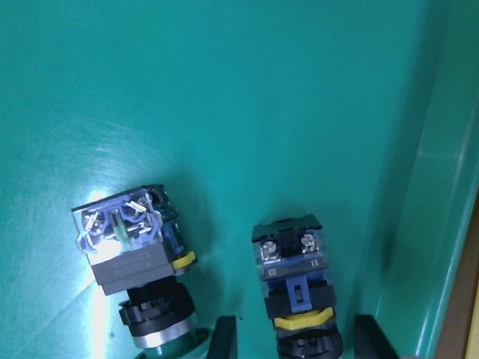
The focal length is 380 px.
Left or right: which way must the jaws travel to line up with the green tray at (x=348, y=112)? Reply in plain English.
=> From what I can see, right.
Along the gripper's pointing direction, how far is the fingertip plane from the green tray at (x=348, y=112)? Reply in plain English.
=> About 3.2 centimetres along the axis.
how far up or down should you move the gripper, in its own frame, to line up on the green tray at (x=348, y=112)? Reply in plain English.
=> 9.6 centimetres up relative to the gripper axis.
